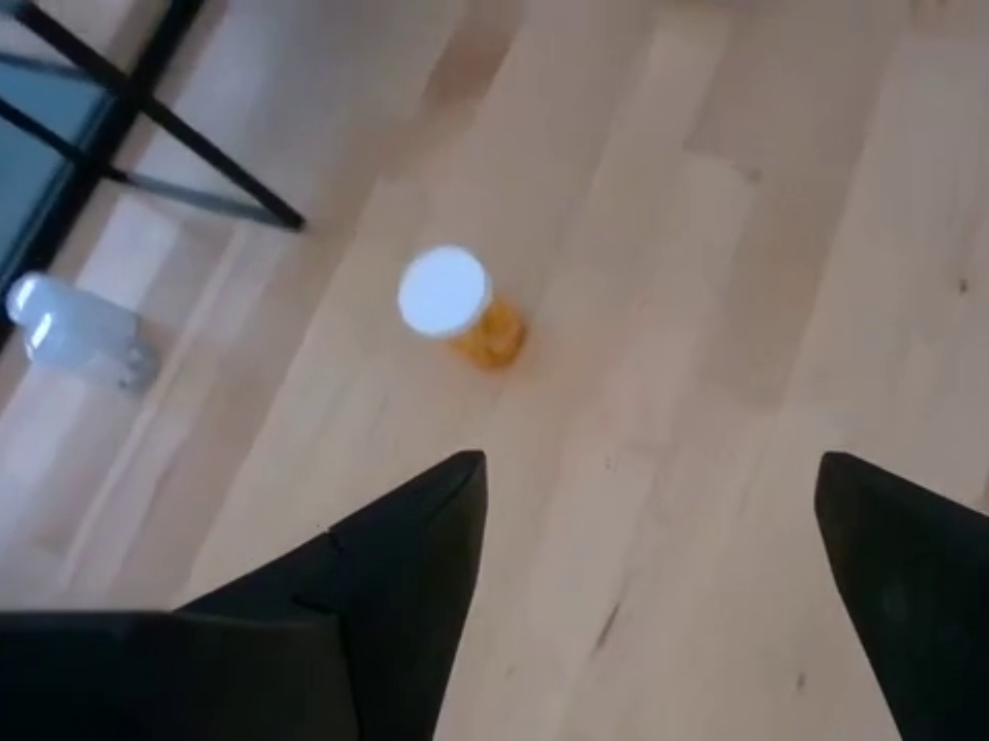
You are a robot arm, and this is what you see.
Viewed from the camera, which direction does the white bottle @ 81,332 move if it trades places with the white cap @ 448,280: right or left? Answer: right
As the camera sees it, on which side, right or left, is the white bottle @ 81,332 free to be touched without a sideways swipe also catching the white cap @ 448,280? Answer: left
